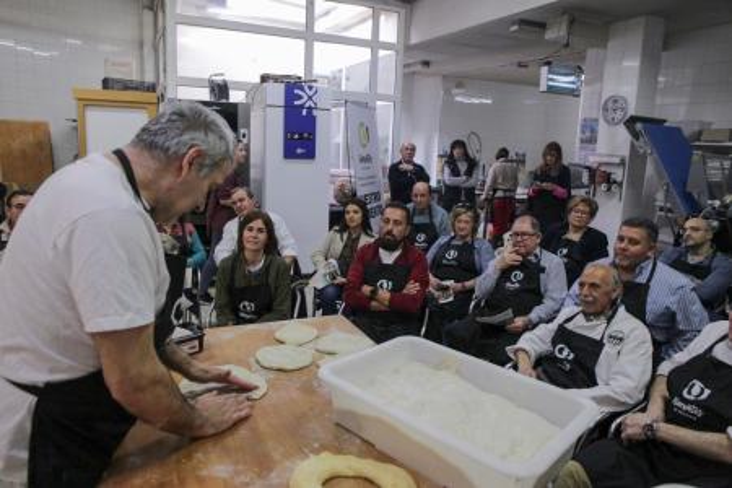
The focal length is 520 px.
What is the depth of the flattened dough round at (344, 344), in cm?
182.0
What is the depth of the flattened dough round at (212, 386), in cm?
141.3
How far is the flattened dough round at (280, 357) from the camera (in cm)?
166.6
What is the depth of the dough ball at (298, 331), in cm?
190.0
